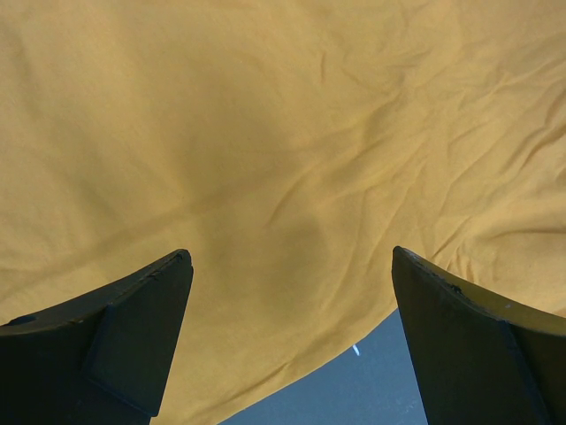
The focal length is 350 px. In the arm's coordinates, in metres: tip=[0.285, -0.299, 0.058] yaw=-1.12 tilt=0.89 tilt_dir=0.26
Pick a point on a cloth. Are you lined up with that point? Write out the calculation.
Cloth: pixel (286, 141)
Where the gripper would land if lowered vertically: (274, 248)
Offset right in the image ~ 0.006 m
Offset up in the image ~ 0.057 m
Image right, in the arm's axes = (cos(yaw), sin(yaw)) = (cos(-1.12), sin(-1.12)) = (0.436, -0.900)
Image up, in the arm's axes = (-sin(yaw), cos(yaw)) = (0.900, 0.436)
Move = offset right * image right + offset up * image up = 0.006 * (0.436, -0.900) + 0.057 * (0.900, 0.436) = (0.054, 0.019) m
Target = tip + move = (0.285, -0.299) + (0.054, 0.019) = (0.339, -0.280) m
Distance to move = sqrt(0.054**2 + 0.019**2) = 0.057 m
Lined up (within 0.02 m)? 0.057 >= 0.02, so no
